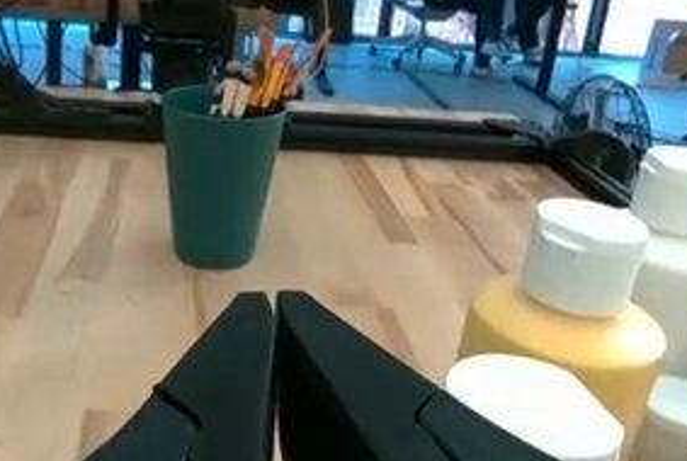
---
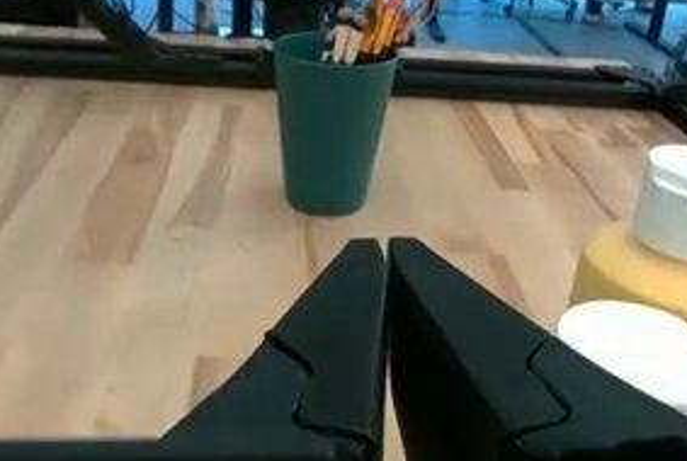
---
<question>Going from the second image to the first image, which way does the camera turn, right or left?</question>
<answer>right</answer>
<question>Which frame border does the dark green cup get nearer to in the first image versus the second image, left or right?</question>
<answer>left</answer>
